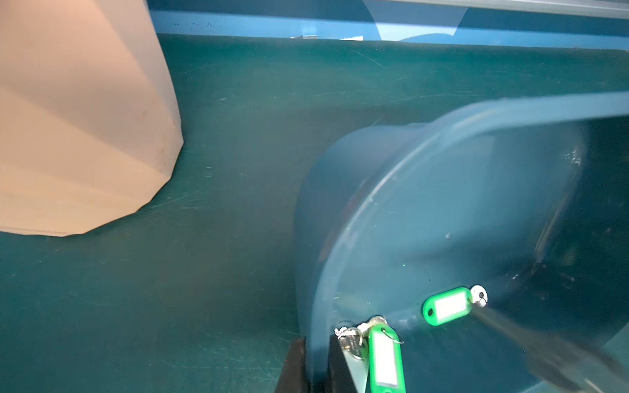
| distance from camera to the spot at pixel (482,79) | 30.1 cm |
| more distant: the spot at pixel (551,240) or the spot at pixel (114,78) | The spot at pixel (551,240) |
| the spot at pixel (403,384) camera distance | 13.2 cm |
| the spot at pixel (183,361) compared to the spot at pixel (360,223), nearer | The spot at pixel (360,223) |
| the spot at pixel (360,223)–the spot at pixel (363,375) distance | 12.8 cm |
| the spot at pixel (363,375) depth value | 14.0 cm |
| 3D distance between the spot at pixel (114,78) and the spot at pixel (403,384) | 22.2 cm |
